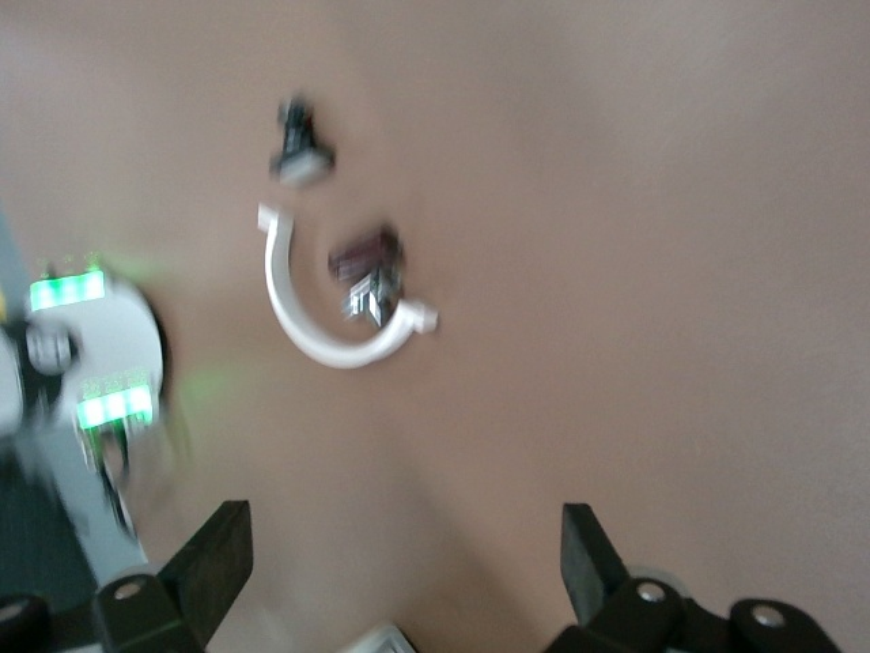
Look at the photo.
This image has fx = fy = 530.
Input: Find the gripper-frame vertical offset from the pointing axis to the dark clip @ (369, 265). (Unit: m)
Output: Go 0.093 metres up.
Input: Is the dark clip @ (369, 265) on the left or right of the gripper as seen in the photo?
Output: Left, I think.
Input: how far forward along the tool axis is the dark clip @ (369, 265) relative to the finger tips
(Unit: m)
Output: I'd say 0.282 metres.
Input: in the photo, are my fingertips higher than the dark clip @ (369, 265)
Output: No.
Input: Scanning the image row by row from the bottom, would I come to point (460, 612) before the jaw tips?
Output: Yes.
